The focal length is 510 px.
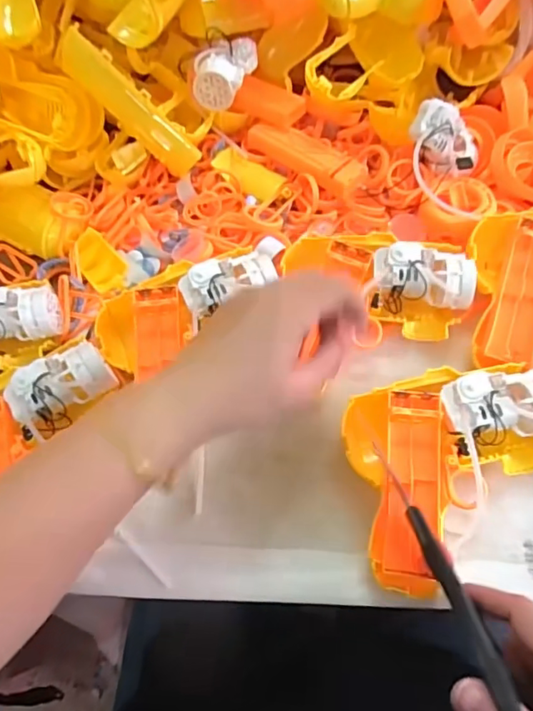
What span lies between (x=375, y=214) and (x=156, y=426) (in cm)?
26.2

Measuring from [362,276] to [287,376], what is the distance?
13.6 cm

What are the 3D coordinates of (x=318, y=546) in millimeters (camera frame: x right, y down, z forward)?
(32, 119, 318)

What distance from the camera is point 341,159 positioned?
16.45 inches

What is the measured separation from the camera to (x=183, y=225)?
429mm

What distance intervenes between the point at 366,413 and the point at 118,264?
22.9 centimetres

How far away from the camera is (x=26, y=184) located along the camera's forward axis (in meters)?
0.421

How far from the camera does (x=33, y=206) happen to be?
0.429 m

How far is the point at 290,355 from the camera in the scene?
0.850 feet

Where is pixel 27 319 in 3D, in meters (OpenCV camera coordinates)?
(-0.171, -0.026, 0.365)

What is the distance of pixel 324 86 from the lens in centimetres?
41.1

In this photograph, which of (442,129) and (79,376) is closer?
(79,376)

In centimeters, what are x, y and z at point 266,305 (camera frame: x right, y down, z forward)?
(0.0, -2.5, 25.7)

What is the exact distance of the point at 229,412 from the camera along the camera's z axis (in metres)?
0.259

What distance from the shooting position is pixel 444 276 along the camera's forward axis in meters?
0.347

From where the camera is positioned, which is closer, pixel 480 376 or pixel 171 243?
pixel 480 376

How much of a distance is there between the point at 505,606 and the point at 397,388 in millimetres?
134

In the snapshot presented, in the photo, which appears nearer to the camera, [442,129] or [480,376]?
[480,376]

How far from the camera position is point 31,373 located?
0.346 meters

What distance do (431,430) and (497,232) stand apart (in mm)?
164

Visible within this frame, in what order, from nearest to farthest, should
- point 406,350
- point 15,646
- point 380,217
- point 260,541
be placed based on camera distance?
1. point 15,646
2. point 260,541
3. point 406,350
4. point 380,217

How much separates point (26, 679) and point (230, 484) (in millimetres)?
834

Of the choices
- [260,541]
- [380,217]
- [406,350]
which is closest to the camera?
[260,541]
